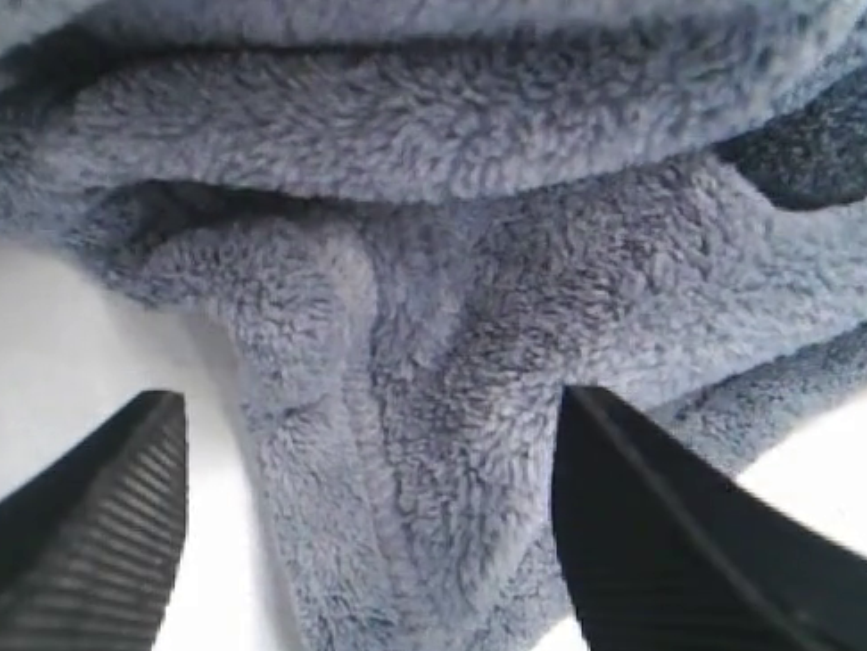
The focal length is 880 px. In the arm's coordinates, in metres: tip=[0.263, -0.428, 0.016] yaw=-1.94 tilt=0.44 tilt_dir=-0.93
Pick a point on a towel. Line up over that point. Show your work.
Towel: at (405, 398)
Going straight down, the gripper lands at: (331, 440)
Gap right in the image: about 0.012 m
Gap up in the image: about 0.007 m
Image right, in the arm's axes = (cos(yaw), sin(yaw)) = (cos(-1.94), sin(-1.94)) = (-0.361, -0.933)
Image up, in the arm's axes = (-sin(yaw), cos(yaw)) = (0.933, -0.361)
Move = gap right * image right + gap up * image up = 0.012 * (-0.361, -0.933) + 0.007 * (0.933, -0.361) = (0.002, -0.014) m
Target = tip + move = (0.263, -0.428) + (0.002, -0.014) = (0.265, -0.442) m
Distance to move = sqrt(0.002^2 + (-0.014)^2) = 0.014 m
Lined up before moving (within 0.02 m)? 0.014 < 0.02, so yes
